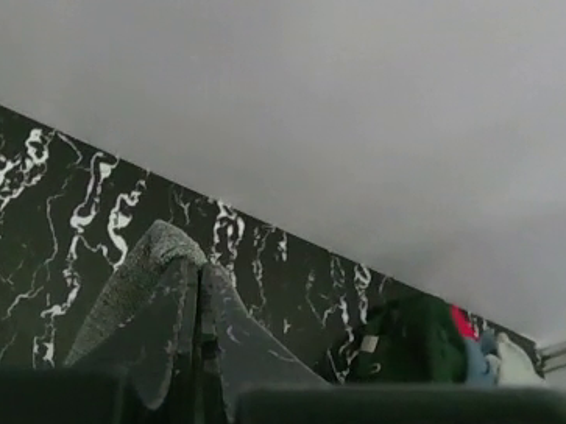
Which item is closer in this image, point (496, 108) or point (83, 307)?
point (83, 307)

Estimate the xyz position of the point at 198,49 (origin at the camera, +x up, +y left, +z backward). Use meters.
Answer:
(0.148, 0.077, -0.545)

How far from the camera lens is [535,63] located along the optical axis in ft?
1.847

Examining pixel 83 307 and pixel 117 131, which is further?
pixel 117 131

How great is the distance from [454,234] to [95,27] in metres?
0.499

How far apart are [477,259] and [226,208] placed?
34.4 cm

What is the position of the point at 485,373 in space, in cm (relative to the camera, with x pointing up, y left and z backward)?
(-18.4, -22.9, -72.7)

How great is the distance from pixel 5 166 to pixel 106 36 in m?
0.164

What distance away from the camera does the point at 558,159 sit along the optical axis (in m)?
0.671

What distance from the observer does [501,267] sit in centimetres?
84.8

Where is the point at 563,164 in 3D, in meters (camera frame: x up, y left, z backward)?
(0.051, -0.294, -0.675)

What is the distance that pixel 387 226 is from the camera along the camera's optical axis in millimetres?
775

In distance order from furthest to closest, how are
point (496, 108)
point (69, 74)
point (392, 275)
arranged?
1. point (392, 275)
2. point (496, 108)
3. point (69, 74)

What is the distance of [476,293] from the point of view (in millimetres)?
910

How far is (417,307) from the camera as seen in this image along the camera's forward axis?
0.752 meters

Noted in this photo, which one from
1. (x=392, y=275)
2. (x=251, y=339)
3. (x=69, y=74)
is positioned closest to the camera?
(x=251, y=339)

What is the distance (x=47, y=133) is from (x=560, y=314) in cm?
77.9

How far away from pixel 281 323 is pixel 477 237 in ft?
2.398

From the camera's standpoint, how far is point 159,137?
642 mm

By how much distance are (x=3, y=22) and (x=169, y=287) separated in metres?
0.493

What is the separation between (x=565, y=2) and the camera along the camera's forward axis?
51.2 centimetres

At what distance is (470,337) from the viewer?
0.812 meters

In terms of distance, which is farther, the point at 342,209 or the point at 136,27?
the point at 342,209
